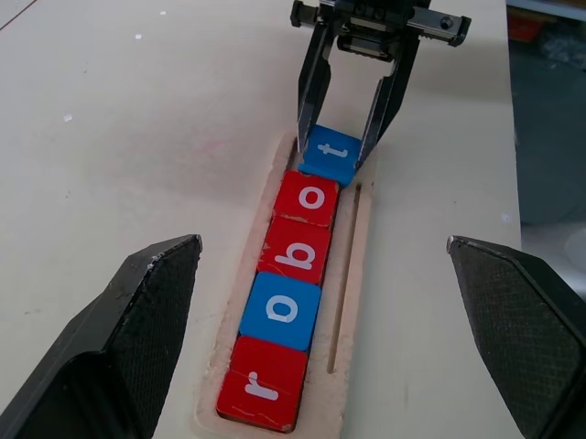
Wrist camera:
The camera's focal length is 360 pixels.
am i right that the tray at pixel x=352, y=274 is further from camera than the spot at x=249, y=405
Answer:
yes
What is the distance between the camera and the spot at x=150, y=230, in metres? Roughly is fine.
Answer:
0.19
Camera distance of the spot at x=81, y=212, in metres? Roughly is fine.
Answer:
0.19
